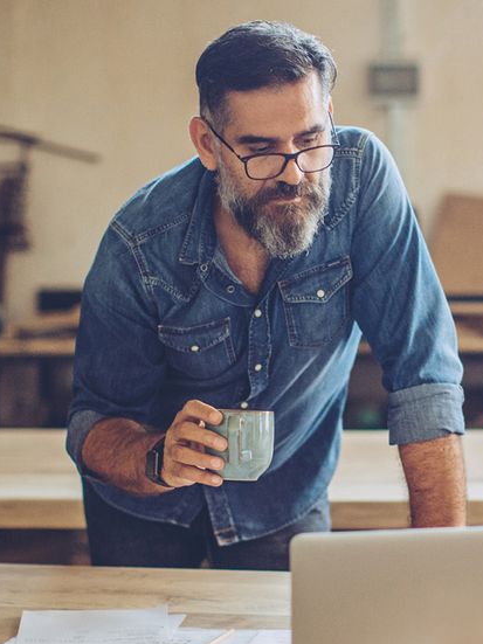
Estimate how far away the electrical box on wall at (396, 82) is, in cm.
497.3
